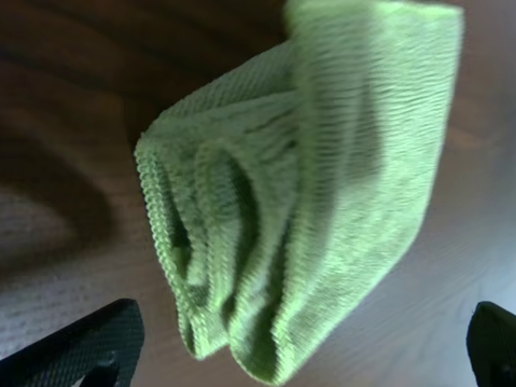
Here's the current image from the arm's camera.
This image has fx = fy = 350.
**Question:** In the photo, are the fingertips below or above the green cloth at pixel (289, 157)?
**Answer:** Below

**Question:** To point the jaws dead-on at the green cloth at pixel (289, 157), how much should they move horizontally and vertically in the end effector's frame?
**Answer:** Left 0.2 cm; up 4.1 cm

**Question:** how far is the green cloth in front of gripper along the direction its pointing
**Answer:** 1.3 cm

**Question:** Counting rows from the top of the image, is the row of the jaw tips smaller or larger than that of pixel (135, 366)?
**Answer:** Smaller

